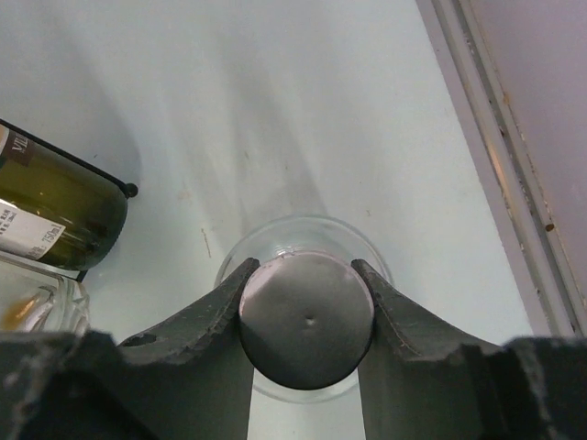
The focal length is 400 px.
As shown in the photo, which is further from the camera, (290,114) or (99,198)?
(290,114)

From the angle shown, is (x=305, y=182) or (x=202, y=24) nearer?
(x=305, y=182)

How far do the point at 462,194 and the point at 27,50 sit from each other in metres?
0.414

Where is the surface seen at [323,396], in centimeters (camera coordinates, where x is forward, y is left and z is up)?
(31.4, -2.4, -14.1)

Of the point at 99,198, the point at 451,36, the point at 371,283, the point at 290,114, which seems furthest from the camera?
the point at 451,36

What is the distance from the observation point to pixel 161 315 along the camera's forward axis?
32.5cm

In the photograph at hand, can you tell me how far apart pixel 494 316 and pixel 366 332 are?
0.280m

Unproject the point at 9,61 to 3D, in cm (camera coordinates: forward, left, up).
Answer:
(36.3, 25.7, 14.4)

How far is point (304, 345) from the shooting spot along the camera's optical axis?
0.100 meters

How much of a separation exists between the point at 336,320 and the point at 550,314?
0.345 m

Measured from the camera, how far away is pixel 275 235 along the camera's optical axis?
0.336 metres

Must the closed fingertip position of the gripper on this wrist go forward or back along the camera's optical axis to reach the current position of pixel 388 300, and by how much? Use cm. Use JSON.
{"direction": "back", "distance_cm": 5.0}

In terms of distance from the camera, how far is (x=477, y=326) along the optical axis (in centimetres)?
32.3

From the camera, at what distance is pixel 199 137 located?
351 millimetres

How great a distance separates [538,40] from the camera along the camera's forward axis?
34.5 cm

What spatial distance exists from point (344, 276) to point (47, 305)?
0.870ft

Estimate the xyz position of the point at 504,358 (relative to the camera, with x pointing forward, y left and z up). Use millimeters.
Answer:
(35, -20, -13)

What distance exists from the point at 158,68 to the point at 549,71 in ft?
1.161

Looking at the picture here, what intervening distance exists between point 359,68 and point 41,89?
0.289 m

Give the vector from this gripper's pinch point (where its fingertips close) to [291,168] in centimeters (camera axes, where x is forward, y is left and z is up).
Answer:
(19.7, 0.6, 6.3)

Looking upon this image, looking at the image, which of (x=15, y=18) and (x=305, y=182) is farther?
(x=15, y=18)

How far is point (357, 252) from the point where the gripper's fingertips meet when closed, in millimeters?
190

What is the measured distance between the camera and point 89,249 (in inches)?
11.37

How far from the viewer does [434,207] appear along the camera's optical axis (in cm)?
34.1

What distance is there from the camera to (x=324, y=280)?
0.104 metres

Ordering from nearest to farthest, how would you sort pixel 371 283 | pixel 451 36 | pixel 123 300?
pixel 371 283
pixel 123 300
pixel 451 36

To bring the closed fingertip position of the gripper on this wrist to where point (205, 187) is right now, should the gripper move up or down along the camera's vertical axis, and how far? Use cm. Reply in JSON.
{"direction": "up", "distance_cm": 4.6}
